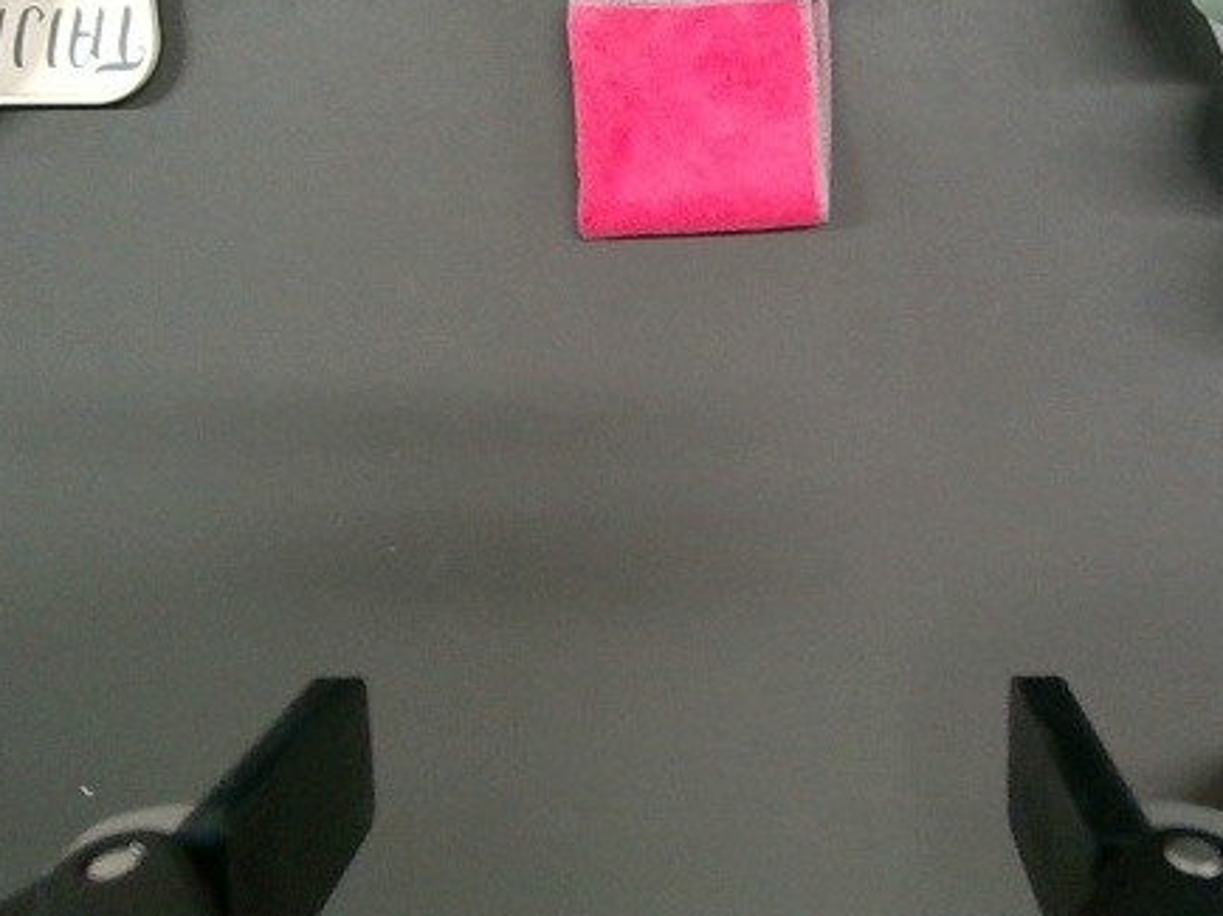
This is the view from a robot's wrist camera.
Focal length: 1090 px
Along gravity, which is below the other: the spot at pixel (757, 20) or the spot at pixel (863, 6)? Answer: The spot at pixel (863, 6) is lower.
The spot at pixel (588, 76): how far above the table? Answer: Its height is 24 millimetres.
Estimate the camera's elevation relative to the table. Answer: It's 541 millimetres up.
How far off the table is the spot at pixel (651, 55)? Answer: It's 24 millimetres up.
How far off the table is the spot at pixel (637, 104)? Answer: It's 25 millimetres up.
